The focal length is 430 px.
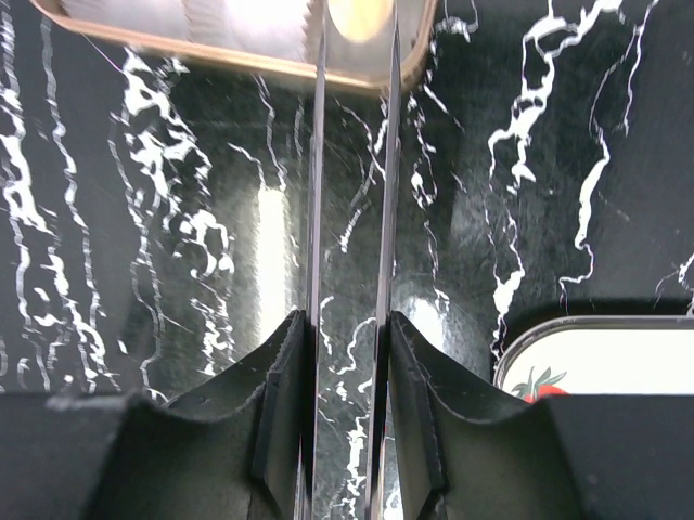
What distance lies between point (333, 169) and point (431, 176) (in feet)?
0.185

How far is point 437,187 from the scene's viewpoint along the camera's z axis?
241mm

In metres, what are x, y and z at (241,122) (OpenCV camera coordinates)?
(-0.065, -0.083, 0.248)

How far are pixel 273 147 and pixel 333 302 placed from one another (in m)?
0.101

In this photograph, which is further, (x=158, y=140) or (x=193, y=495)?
(x=158, y=140)

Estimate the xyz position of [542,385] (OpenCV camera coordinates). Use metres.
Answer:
(0.117, 0.074, 0.258)

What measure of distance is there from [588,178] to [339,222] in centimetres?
13.9

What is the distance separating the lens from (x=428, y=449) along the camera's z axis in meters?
0.062

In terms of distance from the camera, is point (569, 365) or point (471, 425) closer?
point (471, 425)

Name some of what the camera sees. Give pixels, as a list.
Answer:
- cream chocolate [360,16]

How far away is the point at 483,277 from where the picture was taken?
251 mm

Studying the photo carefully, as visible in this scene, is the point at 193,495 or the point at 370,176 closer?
the point at 193,495

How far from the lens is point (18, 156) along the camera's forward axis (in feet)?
0.908

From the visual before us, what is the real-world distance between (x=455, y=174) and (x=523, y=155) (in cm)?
3.7

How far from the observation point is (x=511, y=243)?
24.3 cm

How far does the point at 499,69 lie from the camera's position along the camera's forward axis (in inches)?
8.67

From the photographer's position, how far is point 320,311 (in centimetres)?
27.3

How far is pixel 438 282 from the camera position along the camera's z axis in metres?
0.256
